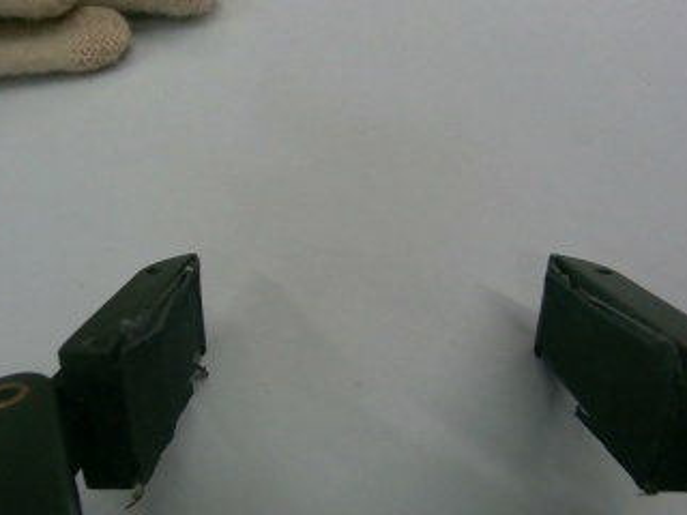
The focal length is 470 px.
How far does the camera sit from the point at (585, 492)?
9.3 centimetres.
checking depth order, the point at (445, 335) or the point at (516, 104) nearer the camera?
The point at (445, 335).
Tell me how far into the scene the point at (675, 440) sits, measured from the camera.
6.1 centimetres.
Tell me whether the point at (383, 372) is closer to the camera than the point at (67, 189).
Yes.
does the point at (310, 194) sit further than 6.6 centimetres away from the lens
Yes.
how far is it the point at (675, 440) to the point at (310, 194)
9.2 centimetres.
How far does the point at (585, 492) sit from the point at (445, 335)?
4.1 centimetres.
